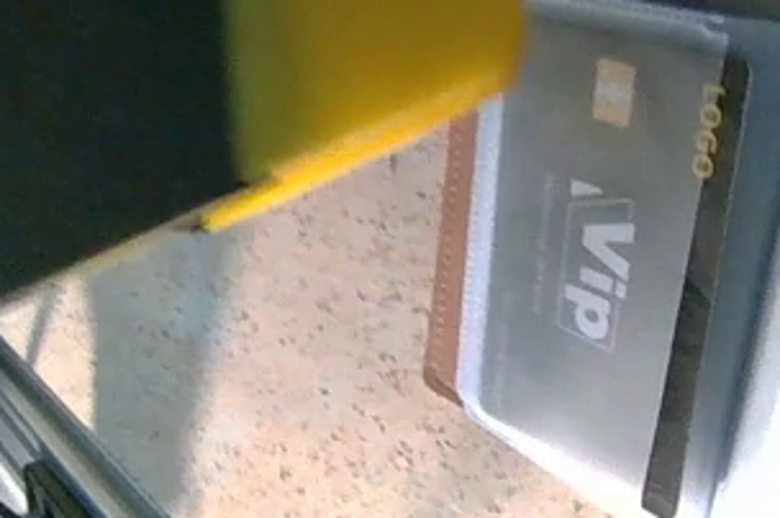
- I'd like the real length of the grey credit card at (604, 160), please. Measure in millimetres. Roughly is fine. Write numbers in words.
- ninety-three millimetres
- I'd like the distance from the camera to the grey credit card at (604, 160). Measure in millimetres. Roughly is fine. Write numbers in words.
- one hundred eighty millimetres
